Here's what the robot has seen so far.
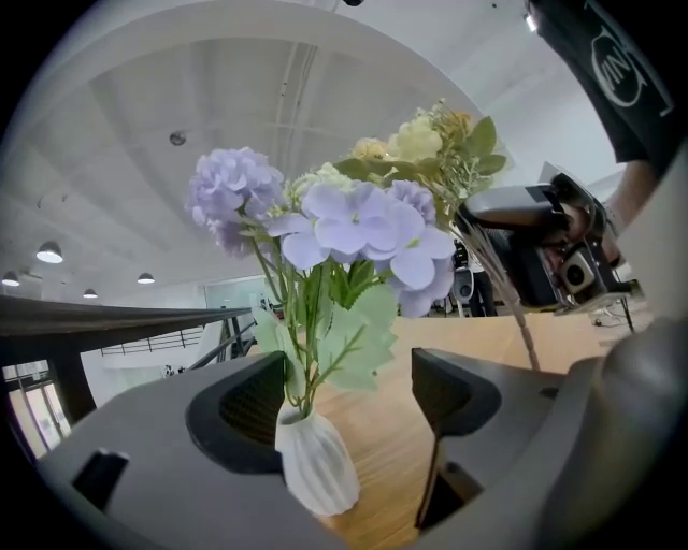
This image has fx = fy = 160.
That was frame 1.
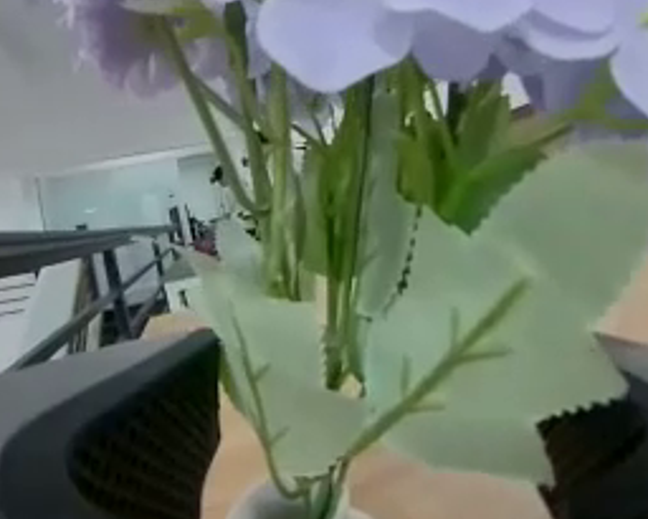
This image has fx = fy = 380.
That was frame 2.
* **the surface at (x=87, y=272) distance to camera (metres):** 4.94
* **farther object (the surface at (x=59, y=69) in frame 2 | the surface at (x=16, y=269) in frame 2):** surface at (x=59, y=69) in frame 2
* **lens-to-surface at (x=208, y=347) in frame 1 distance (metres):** 2.96
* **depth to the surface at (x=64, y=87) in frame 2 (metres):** 4.03
